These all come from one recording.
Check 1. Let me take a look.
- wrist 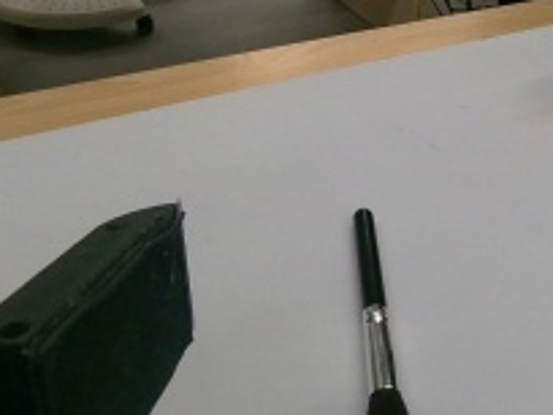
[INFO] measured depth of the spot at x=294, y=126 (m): 0.417
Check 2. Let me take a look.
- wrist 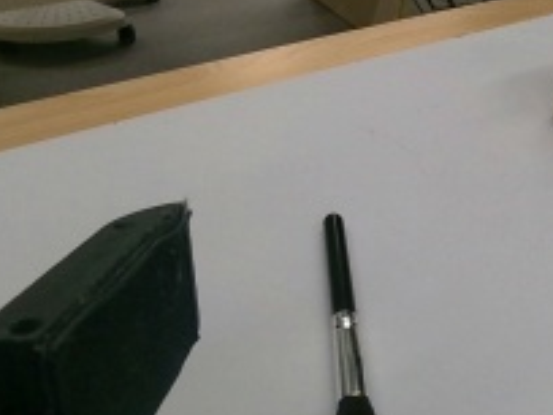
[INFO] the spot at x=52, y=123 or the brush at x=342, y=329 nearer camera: brush at x=342, y=329
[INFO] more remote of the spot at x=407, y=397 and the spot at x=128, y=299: spot at x=407, y=397
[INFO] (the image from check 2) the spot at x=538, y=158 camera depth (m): 0.376
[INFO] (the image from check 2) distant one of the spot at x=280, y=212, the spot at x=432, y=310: spot at x=280, y=212
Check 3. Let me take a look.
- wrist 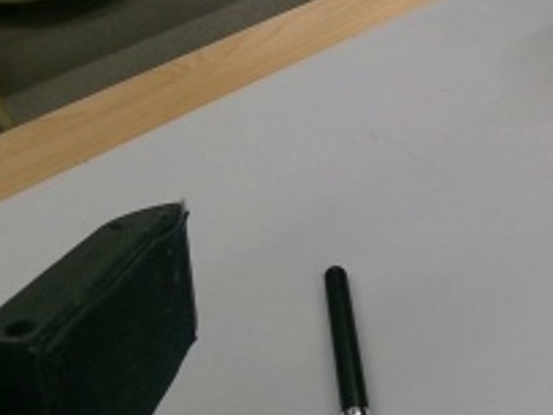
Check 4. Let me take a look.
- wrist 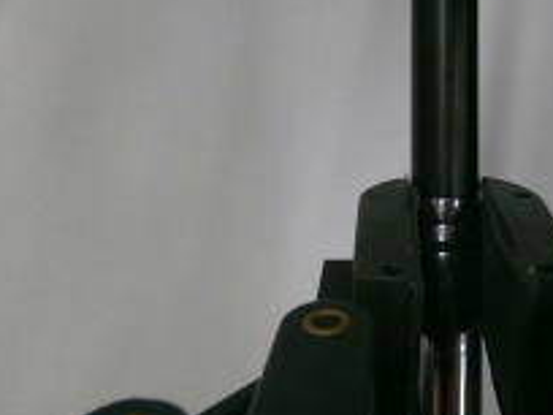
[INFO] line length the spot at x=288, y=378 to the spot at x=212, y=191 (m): 0.151
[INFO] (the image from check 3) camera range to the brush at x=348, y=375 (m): 0.251
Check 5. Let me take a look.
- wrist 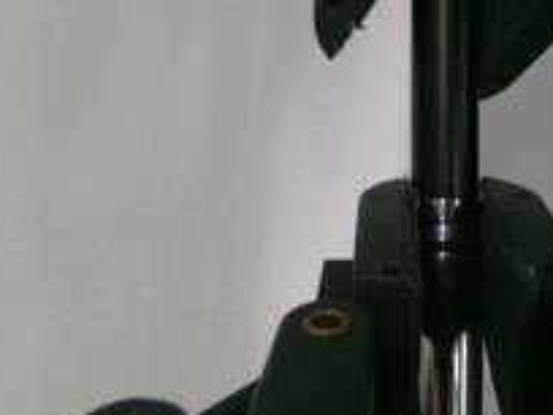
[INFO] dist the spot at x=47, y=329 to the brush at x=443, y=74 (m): 0.165
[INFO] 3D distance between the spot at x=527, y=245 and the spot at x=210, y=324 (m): 0.141
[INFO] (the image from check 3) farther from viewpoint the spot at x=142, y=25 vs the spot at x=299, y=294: spot at x=142, y=25
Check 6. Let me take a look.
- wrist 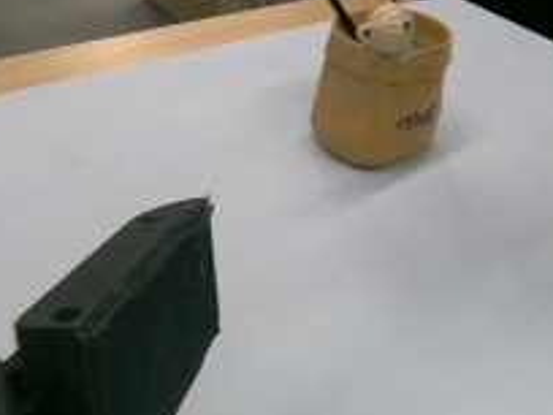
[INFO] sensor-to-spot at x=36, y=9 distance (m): 2.032
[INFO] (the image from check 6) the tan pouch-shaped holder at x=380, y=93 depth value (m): 0.333
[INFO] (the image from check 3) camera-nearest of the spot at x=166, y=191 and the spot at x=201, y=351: spot at x=201, y=351
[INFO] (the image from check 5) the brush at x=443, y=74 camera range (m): 0.084
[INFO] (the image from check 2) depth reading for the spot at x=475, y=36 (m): 0.526
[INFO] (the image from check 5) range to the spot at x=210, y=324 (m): 0.198
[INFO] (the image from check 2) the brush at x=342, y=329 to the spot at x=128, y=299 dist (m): 0.200
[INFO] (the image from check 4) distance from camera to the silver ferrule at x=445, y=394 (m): 0.086
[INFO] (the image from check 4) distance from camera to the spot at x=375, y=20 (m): 0.214
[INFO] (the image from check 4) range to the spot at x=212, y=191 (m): 0.209
